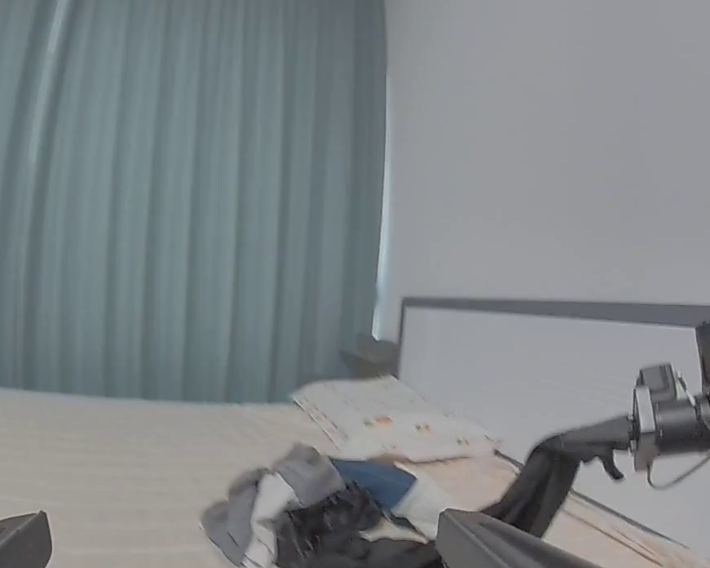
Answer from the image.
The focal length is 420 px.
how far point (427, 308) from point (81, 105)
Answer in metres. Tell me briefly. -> My estimate is 1.77 metres.
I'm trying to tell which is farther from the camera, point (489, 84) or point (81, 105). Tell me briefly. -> Point (81, 105) is the farther one.
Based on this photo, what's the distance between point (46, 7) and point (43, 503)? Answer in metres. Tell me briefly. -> ~2.28 metres
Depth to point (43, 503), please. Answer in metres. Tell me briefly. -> 0.57 metres or so.
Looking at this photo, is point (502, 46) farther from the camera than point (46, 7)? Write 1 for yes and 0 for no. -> 0
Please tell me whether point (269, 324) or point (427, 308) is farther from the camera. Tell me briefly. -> It's point (269, 324).
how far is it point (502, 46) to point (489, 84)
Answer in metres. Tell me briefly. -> 0.13 metres
